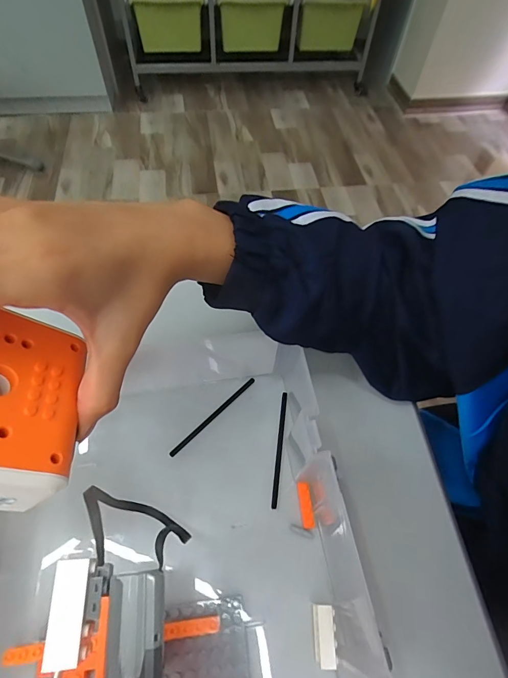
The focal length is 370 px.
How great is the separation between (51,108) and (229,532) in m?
2.016

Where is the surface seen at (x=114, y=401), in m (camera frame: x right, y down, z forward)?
(-0.076, 0.034, 0.205)

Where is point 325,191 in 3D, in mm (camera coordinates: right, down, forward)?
(264, -544, 1386)

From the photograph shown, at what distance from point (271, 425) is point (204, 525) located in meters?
0.095

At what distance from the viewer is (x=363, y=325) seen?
0.947 ft

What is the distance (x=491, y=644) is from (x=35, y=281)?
34.6cm

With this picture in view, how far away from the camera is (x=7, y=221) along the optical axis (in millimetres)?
154

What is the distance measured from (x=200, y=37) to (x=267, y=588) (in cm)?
209.0

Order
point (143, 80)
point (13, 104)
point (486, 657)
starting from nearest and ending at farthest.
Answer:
1. point (486, 657)
2. point (13, 104)
3. point (143, 80)

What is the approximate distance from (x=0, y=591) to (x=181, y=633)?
0.426 feet

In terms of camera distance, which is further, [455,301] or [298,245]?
[455,301]

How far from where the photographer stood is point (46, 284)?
156 millimetres

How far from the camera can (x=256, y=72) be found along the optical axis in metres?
1.789

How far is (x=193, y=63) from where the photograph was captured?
5.883ft

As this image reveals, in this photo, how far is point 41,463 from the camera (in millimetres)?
171

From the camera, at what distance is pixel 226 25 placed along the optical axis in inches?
63.46

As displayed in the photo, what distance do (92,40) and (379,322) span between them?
1.685 m

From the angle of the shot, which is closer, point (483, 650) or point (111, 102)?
point (483, 650)

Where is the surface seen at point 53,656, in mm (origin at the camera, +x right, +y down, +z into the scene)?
(-84, 133, 157)

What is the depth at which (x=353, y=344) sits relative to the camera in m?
0.297

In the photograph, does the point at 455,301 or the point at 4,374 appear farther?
the point at 455,301

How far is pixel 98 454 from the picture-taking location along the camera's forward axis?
11.64 inches

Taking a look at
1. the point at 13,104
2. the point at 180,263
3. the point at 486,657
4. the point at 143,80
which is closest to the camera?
the point at 180,263
